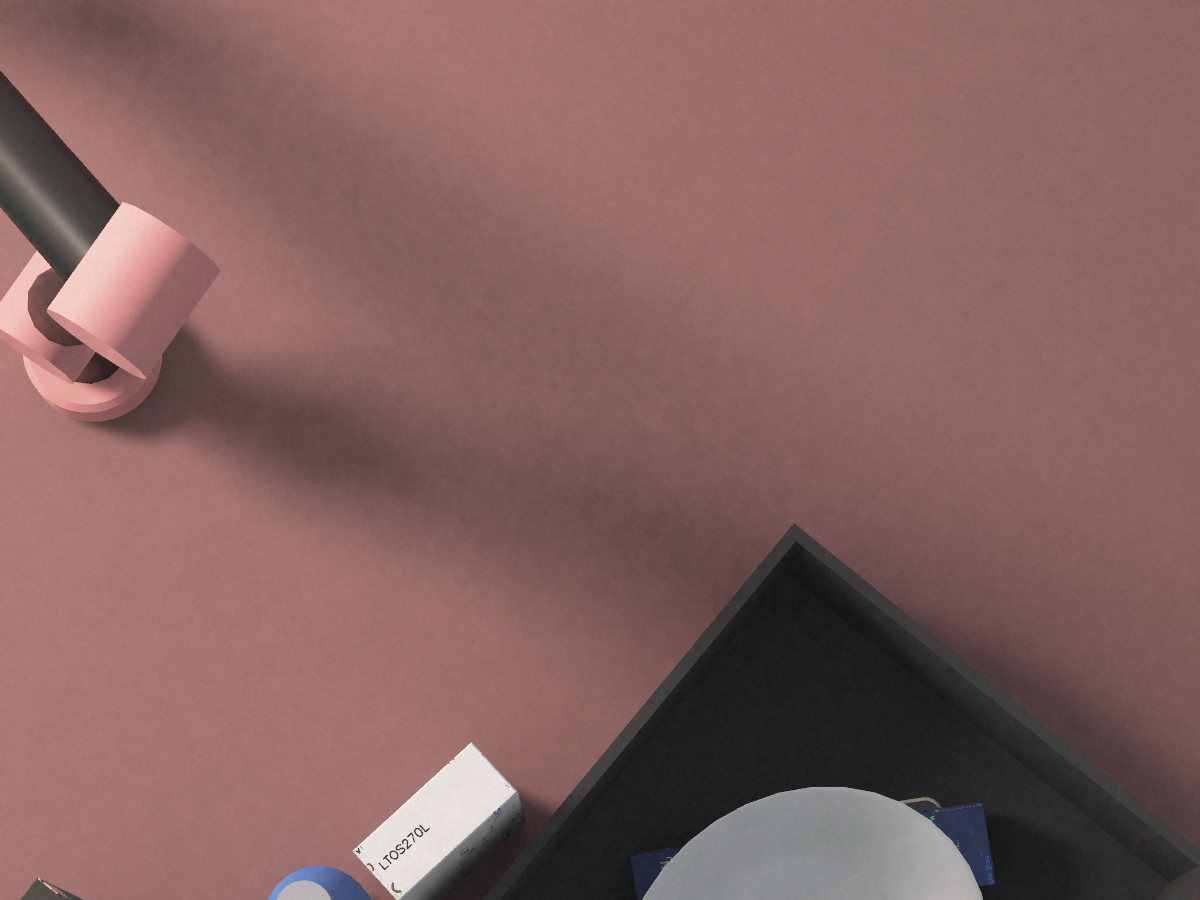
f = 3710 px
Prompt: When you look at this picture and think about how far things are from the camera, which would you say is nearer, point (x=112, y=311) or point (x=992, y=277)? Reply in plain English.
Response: In the comparison between point (x=112, y=311) and point (x=992, y=277), the closer to the camera is point (x=112, y=311).

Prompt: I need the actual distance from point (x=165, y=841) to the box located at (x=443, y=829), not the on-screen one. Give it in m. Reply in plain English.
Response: The real-world distance between point (x=165, y=841) and the box located at (x=443, y=829) is approximately 0.24 meters.

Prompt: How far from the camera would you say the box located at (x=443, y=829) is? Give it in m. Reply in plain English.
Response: From where the picture was taken, the box located at (x=443, y=829) is about 2.00 meters away.

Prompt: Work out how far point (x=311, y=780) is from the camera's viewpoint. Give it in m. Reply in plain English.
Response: From the viewpoint of this photo, point (x=311, y=780) is 2.18 meters away.

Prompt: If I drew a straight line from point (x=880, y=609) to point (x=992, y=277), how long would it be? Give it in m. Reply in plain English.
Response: The estimated distance from point (x=992, y=277) to point (x=880, y=609) is 0.26 meters.

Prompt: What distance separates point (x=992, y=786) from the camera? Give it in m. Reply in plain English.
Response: Along the camera's viewing axis, point (x=992, y=786) is 2.17 meters out.

